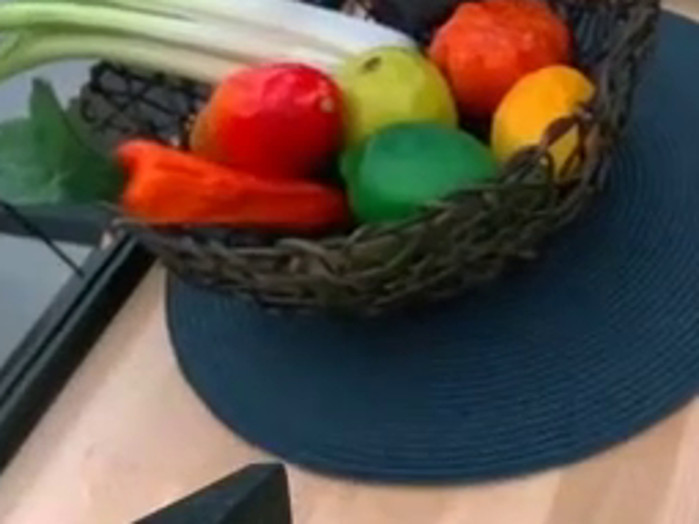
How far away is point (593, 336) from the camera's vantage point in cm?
42.1

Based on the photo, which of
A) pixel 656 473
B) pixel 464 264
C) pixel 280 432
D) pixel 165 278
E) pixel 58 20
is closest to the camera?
pixel 656 473

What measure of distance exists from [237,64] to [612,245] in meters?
0.24

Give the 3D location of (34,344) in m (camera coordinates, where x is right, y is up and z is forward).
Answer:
(-0.176, -0.049, 0.551)

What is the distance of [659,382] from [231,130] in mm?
248

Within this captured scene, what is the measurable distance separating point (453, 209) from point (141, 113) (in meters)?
0.24

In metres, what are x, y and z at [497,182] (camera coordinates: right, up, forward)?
(0.061, 0.032, 0.362)

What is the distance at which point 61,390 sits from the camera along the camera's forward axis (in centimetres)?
53.7

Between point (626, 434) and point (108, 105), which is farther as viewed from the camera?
point (108, 105)

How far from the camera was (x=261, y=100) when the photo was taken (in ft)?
1.55

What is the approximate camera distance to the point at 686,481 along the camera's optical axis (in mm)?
356

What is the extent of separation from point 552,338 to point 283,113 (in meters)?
0.18

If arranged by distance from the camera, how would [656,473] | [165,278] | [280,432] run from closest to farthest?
[656,473], [280,432], [165,278]

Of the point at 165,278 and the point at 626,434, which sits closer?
the point at 626,434

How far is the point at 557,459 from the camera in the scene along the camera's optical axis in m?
0.38

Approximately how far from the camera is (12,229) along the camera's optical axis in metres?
2.31

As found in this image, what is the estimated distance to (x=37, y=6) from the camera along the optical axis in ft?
1.66

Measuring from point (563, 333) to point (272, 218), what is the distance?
166 mm

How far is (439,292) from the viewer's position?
0.43 metres

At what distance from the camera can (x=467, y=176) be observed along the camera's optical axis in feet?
1.42

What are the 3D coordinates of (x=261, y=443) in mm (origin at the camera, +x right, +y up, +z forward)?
(-42, -91, 456)

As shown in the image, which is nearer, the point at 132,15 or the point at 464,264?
the point at 464,264
